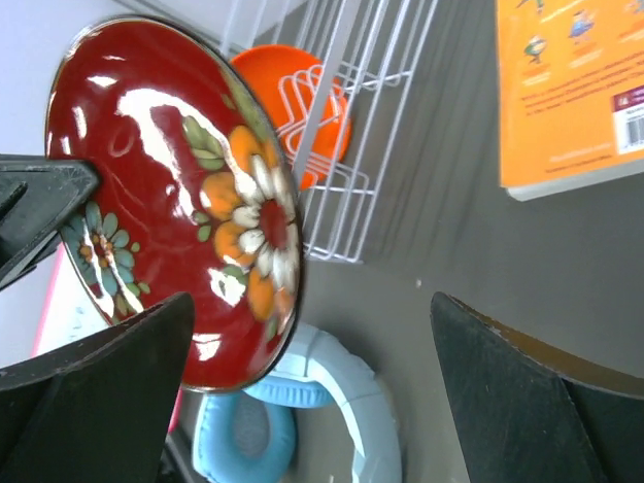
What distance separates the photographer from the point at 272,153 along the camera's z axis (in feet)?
0.425

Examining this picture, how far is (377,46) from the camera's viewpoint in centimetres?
44.8

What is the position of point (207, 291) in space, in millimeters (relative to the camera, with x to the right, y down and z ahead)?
(-49, 22, 172)

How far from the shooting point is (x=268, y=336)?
0.150 meters

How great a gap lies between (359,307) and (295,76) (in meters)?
0.238

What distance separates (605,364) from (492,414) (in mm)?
151

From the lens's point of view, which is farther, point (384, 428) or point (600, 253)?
point (384, 428)

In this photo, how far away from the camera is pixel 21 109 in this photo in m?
0.687

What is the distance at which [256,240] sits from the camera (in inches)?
5.88

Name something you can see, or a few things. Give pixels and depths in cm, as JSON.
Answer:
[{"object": "red plate", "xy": [178, 201], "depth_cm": 17.3}]

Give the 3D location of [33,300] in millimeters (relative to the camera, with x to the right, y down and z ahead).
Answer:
(-524, 107, 724)

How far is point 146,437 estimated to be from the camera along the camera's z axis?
0.348ft

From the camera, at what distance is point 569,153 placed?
0.755 ft

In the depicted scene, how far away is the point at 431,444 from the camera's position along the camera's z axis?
27.2cm

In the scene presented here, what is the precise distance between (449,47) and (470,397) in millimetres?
334

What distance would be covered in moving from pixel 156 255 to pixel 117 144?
0.054 meters

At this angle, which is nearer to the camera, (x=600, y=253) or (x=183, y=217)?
(x=183, y=217)

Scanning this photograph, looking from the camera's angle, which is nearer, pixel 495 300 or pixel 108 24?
pixel 108 24
